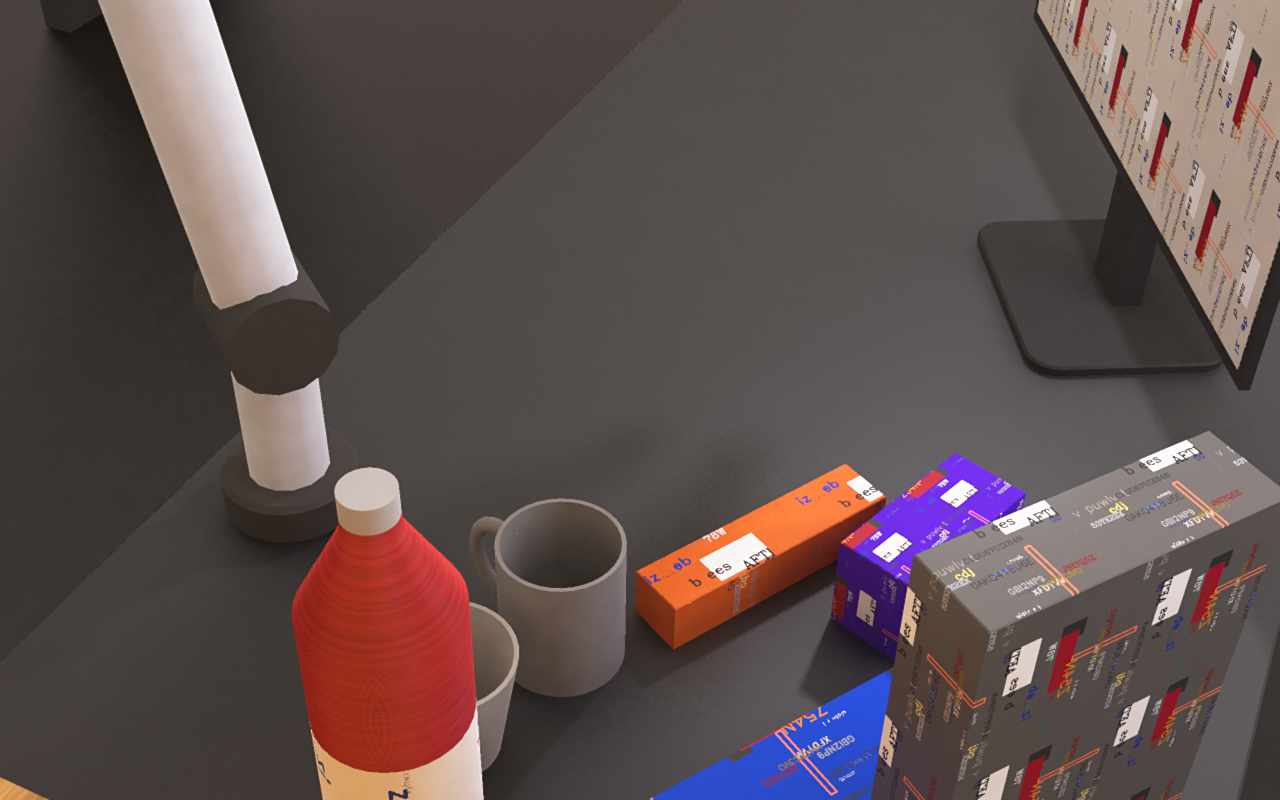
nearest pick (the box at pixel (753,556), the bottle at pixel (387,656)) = bottle
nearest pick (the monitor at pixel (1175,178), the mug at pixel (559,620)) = mug
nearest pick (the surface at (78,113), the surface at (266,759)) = surface at (266,759)
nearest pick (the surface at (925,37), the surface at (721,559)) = surface at (721,559)
